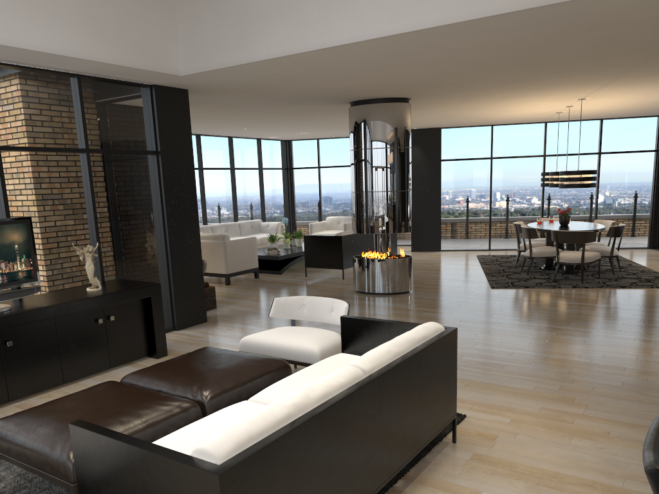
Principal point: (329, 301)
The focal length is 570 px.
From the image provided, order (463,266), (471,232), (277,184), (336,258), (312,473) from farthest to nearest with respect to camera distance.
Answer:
(277,184), (471,232), (463,266), (336,258), (312,473)

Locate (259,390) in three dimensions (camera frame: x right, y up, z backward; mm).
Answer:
(-454, -572, -3662)

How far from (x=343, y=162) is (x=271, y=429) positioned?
42.3 feet

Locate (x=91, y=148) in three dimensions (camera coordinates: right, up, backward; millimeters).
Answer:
(-2342, 1503, -5596)

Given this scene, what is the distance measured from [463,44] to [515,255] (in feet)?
25.1

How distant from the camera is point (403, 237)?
47.2ft

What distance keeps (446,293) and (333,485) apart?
20.2 ft

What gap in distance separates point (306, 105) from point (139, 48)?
331cm

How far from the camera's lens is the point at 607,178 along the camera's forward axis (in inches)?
475

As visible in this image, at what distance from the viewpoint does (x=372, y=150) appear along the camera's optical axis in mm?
7900

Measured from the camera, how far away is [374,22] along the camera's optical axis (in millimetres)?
4463

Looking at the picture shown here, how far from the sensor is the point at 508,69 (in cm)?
602

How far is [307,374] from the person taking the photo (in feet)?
11.2

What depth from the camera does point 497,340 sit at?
18.9 ft

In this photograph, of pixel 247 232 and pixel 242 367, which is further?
pixel 247 232

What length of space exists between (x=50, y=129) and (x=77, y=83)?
1.76 ft

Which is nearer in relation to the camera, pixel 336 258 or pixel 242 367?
pixel 242 367

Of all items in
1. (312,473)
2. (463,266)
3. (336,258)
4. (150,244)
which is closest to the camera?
(312,473)

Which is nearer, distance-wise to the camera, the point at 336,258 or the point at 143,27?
the point at 143,27

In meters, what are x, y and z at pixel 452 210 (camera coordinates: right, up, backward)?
(2.78, 2.07, -12.87)

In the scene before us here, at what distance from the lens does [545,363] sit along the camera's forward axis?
16.4ft

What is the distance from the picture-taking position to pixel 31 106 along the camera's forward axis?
16.8 ft

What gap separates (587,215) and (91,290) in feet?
35.0
